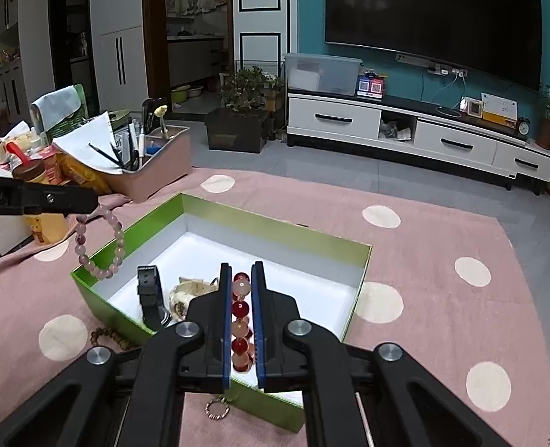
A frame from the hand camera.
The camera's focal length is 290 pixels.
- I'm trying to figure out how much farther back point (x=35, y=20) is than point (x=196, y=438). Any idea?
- 1.74 m.
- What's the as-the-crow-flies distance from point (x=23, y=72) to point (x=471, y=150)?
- 4.46 m.
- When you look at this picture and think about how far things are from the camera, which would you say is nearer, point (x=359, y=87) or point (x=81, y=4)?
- Point (x=359, y=87).
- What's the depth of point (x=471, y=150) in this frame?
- 1.55 m.
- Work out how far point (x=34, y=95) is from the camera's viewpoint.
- 2.40 m.
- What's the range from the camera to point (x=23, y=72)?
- 2.14 m.
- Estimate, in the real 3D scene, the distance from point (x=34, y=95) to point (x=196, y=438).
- 3.97 m.
